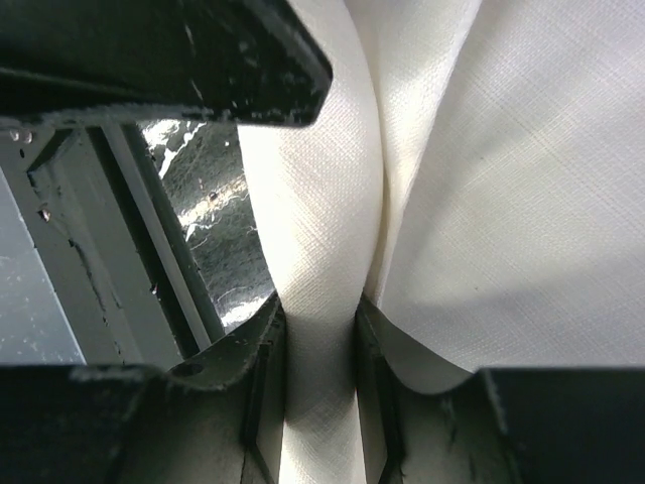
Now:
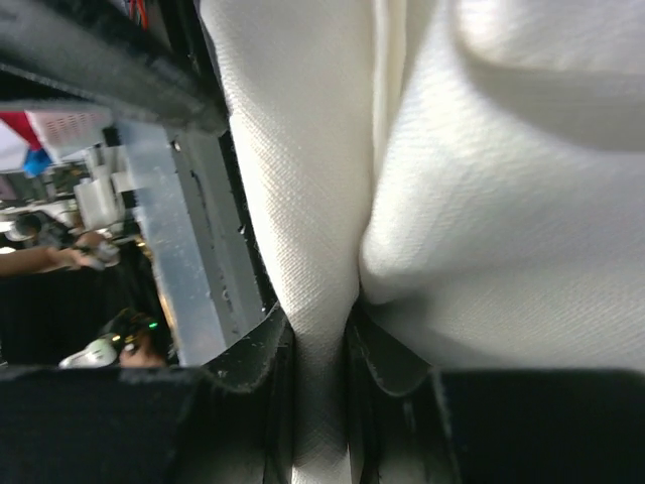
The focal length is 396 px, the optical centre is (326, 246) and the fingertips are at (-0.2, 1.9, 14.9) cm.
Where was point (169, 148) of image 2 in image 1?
[27, 221]
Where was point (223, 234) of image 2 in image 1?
[118, 302]
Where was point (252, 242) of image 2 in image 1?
[169, 300]
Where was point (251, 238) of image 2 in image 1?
[167, 295]
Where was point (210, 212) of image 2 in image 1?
[99, 281]
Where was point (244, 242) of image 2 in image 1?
[157, 302]
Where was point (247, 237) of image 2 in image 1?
[161, 296]
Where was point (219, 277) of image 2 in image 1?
[116, 353]
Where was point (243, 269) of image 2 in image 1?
[154, 333]
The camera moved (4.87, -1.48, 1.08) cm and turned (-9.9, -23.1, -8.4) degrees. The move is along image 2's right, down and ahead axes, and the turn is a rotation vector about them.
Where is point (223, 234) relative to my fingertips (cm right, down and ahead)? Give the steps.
Same point in image 1: (118, 302)
Lens distortion: small
With the camera's turn undone = (118, 302) rotated by (9.9, 23.1, 8.4) degrees = (294, 214)
Parallax in x = 294 − 223 = 71 px
Pixels from centre = 294 − 326 = -32 px
Depth = (focal length × move right − pixels from centre × move ahead) ÷ parallax = (396 × 4.87 − (-32) × 1.08) ÷ 71 = (1928.52 − (-34.56)) ÷ 71 = 1963.08 ÷ 71 = 27.6 cm
Right of the camera = (x − centre x) × depth ÷ focal length = (223 − 326) × 27.6 ÷ 396 = -7.2 cm
Down from the camera = (y − centre y) × depth ÷ focal length = (234 − 246) × 27.6 ÷ 396 = -0.8 cm
From the fingertips = (right, down, depth) − fingertips = (-7.2, -0.8, 27.6) − (-0.2, 1.9, 14.9) = (-7.0, -2.7, 12.7) cm
If I closed now, would that point be between the fingertips? no
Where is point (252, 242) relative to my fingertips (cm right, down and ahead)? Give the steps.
Same point in image 1: (169, 300)
Lens distortion: small
With the camera's turn undone = (169, 300) rotated by (9.9, 23.1, 8.4) degrees = (336, 219)
Parallax in x = 336 − 252 = 84 px
Pixels from centre = 336 − 326 = 10 px
Depth = (focal length × move right − pixels from centre × move ahead) ÷ parallax = (396 × 4.87 − 10 × 1.08) ÷ 84 = (1928.52 − 10.8) ÷ 84 = 1917.72 ÷ 84 = 22.8 cm
Right of the camera = (x − centre x) × depth ÷ focal length = (252 − 326) × 22.8 ÷ 396 = -4.3 cm
Down from the camera = (y − centre y) × depth ÷ focal length = (242 − 246) × 22.8 ÷ 396 = -0.2 cm
From the fingertips = (right, down, depth) − fingertips = (-4.3, -0.2, 22.8) − (-0.2, 1.9, 14.9) = (-4.1, -2.1, 7.9) cm
If I closed now, would that point be between the fingertips? no
